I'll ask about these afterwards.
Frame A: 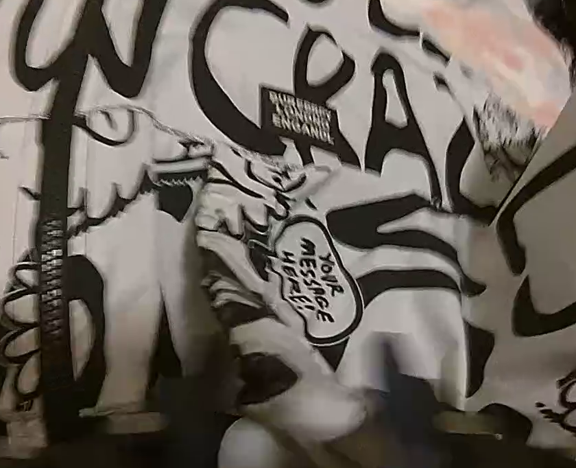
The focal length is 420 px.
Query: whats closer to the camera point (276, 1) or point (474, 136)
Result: It looks like point (276, 1) is nearer.
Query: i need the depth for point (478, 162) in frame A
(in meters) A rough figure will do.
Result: The depth is 0.27 m.
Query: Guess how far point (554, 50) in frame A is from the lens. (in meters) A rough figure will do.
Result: The camera is 0.52 m from point (554, 50) in frame A.
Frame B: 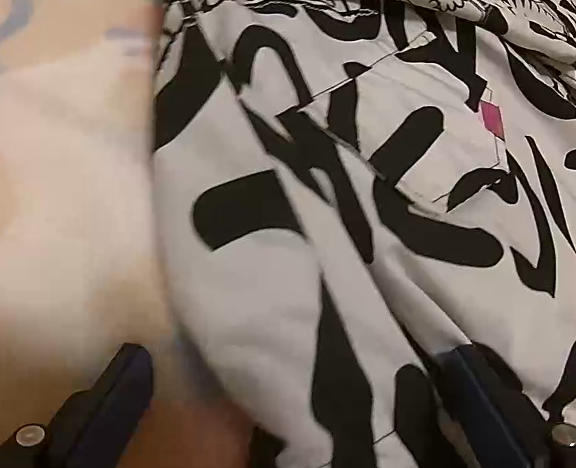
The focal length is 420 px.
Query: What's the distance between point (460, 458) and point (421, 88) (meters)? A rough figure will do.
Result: 0.18 m or so.
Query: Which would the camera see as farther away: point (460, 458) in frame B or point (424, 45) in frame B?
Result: Point (424, 45) in frame B, I'd say.
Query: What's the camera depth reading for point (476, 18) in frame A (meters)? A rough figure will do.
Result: Looks like 0.40 m.
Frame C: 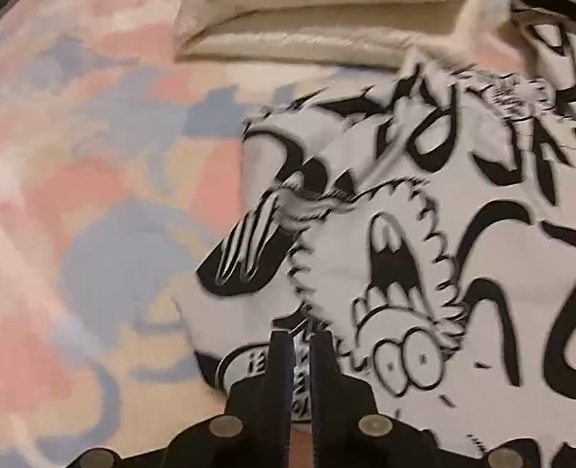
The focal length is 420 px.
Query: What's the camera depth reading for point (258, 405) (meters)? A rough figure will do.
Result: It's about 0.09 m away.
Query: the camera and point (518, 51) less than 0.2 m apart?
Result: nope
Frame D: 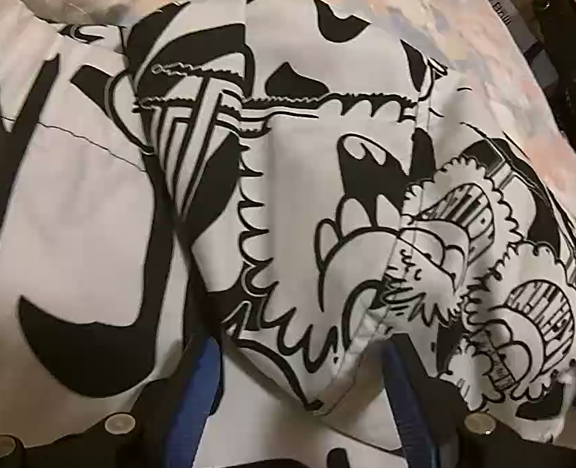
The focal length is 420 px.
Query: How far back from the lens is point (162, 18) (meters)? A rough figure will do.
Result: Around 0.13 m.
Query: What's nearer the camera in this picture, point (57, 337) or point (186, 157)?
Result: Should be point (57, 337).
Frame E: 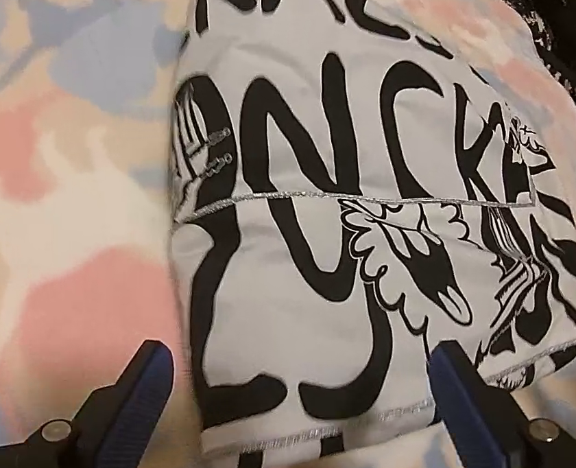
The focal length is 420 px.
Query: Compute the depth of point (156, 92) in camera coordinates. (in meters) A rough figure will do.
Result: 0.27 m or so.
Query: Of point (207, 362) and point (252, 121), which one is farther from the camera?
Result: Point (252, 121) is the farther one.
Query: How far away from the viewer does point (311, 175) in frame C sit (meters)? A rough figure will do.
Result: It's about 0.27 m away.
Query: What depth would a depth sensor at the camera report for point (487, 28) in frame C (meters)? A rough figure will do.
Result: Point (487, 28) in frame C sits about 0.44 m away.
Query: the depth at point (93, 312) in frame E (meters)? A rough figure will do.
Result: Estimated at 0.19 m.
